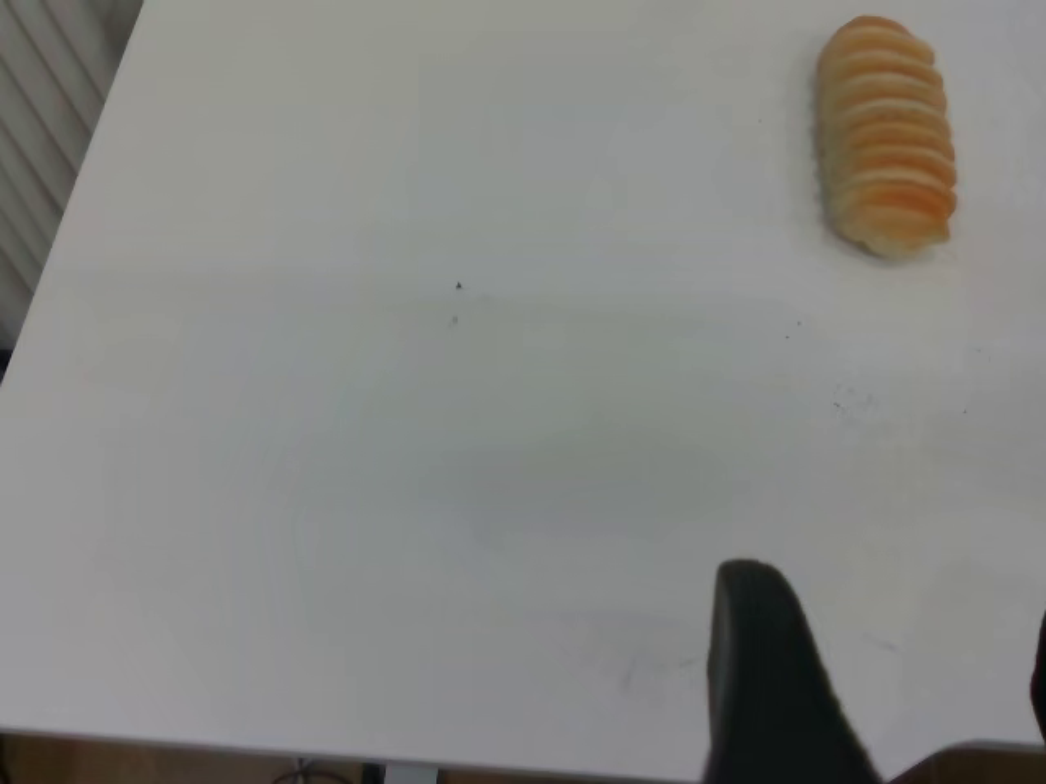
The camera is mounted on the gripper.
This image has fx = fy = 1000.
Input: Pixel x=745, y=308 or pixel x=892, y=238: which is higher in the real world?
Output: Pixel x=892, y=238 is higher.
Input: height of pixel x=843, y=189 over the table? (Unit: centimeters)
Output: Its height is 2.6 cm.
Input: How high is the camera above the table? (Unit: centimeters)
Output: It's 42.6 cm up.
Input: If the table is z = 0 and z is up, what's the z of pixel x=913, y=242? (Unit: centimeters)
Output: It's 2.1 cm up.
